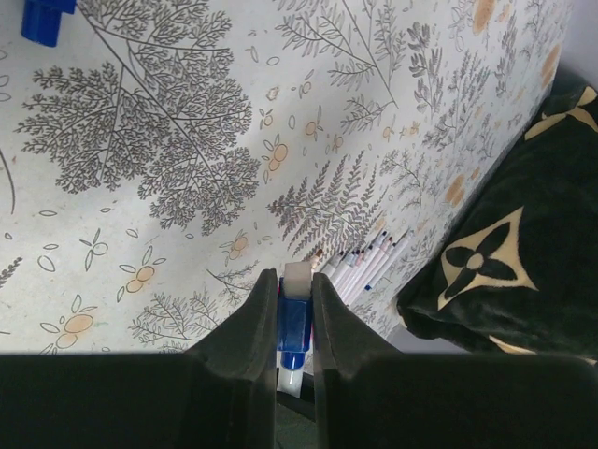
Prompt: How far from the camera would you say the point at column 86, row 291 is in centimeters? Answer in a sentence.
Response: The point at column 86, row 291 sits about 18.1 centimeters away.

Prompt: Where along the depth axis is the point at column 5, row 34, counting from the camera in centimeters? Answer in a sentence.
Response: The point at column 5, row 34 sits about 11.5 centimeters away.

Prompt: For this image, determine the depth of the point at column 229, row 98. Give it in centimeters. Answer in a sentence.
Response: Its depth is about 18.2 centimeters.

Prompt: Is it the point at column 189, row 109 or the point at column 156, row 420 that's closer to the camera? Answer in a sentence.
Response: Pretty sure it's the point at column 156, row 420.

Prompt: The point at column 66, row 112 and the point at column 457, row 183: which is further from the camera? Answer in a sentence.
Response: It would be the point at column 457, row 183.

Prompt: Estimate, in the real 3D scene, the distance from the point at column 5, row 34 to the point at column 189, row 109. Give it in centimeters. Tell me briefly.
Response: 6.7 centimeters

